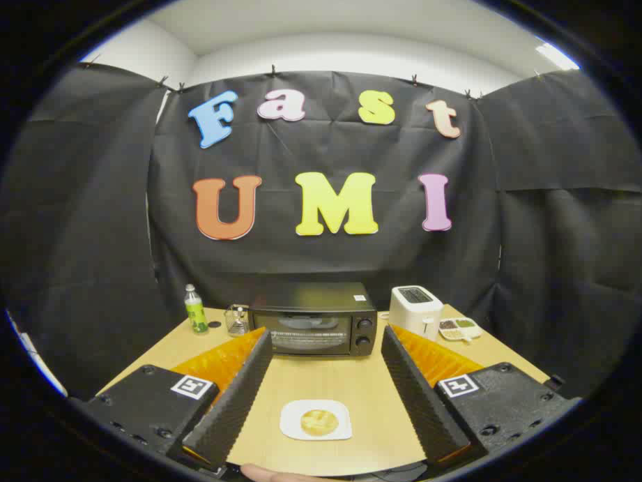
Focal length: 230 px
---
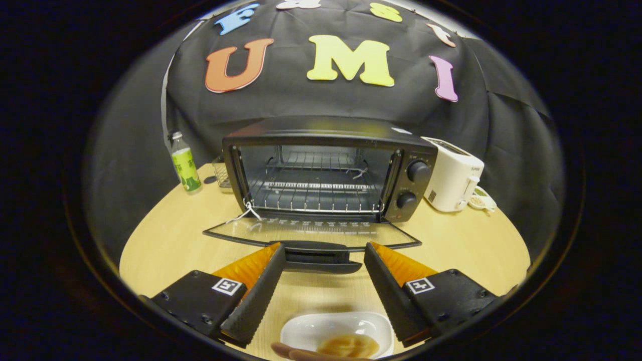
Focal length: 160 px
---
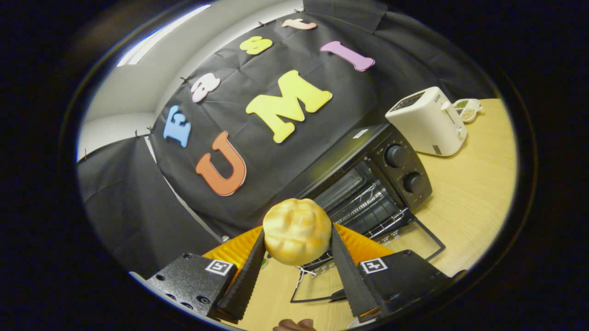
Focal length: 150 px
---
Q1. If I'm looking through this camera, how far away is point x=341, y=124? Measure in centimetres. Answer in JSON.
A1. {"answer_cm": 57.2}

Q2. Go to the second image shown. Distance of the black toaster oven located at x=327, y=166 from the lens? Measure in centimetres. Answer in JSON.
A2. {"answer_cm": 45.0}

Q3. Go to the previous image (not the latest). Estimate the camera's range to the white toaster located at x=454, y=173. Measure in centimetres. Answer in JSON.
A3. {"answer_cm": 27.2}

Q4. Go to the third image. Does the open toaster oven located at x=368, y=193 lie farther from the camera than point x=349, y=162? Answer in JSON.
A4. {"answer": true}

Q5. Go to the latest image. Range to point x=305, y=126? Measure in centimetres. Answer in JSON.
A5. {"answer_cm": 61.9}

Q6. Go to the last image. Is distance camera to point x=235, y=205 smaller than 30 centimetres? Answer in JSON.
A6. {"answer": false}

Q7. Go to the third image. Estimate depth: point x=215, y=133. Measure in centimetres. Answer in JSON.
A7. {"answer_cm": 73.5}

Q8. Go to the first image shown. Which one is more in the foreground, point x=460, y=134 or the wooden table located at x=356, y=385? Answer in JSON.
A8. {"answer": "wooden table located at x=356, y=385"}

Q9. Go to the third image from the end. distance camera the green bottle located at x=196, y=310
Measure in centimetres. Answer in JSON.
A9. {"answer_cm": 64.5}

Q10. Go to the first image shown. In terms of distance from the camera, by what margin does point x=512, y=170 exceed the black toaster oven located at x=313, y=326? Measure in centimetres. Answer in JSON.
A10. {"answer_cm": 30.2}

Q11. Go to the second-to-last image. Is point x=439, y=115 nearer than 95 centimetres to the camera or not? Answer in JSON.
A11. {"answer": true}

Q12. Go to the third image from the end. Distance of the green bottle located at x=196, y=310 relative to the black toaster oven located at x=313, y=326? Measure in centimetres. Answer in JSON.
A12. {"answer_cm": 41.4}

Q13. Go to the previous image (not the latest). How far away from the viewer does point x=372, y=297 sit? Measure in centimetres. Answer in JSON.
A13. {"answer_cm": 17.3}

